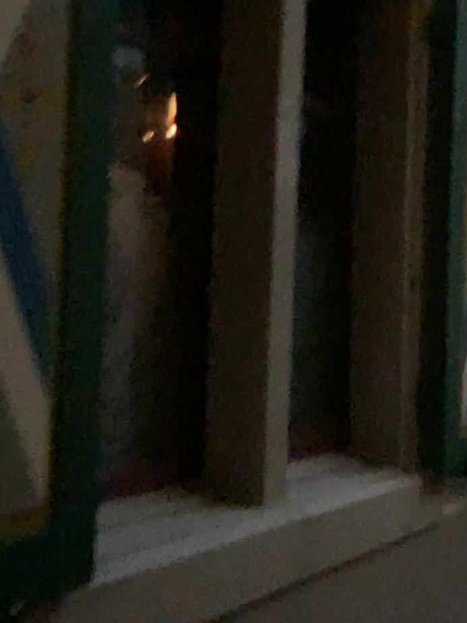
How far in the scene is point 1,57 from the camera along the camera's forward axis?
5.00 feet

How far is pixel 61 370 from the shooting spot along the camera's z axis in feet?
5.55

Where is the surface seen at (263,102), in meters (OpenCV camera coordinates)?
(0.07, -0.48, 2.47)

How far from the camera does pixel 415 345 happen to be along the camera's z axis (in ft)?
10.4

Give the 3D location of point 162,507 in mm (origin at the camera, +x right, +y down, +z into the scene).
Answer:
(-154, 425, 2348)

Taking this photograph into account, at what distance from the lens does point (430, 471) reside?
3.22 metres

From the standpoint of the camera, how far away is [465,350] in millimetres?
3345

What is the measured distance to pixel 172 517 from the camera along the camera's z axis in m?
2.30

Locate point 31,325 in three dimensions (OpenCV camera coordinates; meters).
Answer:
(-0.31, 0.02, 1.62)

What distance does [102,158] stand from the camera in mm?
1754

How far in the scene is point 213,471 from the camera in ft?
8.18

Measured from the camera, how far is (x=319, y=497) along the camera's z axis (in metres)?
2.71
